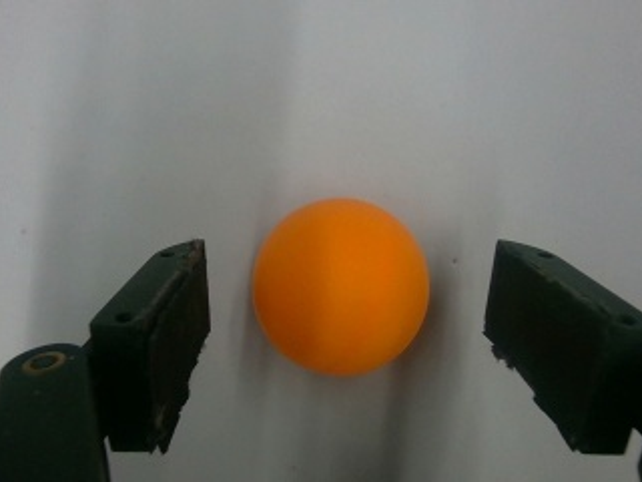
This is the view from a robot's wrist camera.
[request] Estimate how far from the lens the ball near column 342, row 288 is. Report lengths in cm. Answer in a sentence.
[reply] The ball near column 342, row 288 lies at roughly 8.8 cm from the camera.
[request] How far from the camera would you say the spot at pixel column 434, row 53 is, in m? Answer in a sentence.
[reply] Measured from the camera, the spot at pixel column 434, row 53 is 0.124 m away.
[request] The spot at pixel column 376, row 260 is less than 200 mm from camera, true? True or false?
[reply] true
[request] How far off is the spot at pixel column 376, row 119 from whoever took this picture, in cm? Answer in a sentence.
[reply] From the lens, the spot at pixel column 376, row 119 is about 12.4 cm away.
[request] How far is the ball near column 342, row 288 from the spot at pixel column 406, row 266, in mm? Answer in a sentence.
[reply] The ball near column 342, row 288 and the spot at pixel column 406, row 266 are 15 mm apart.
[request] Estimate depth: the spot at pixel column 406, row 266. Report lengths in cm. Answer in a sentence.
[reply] The spot at pixel column 406, row 266 lies at roughly 9.2 cm from the camera.
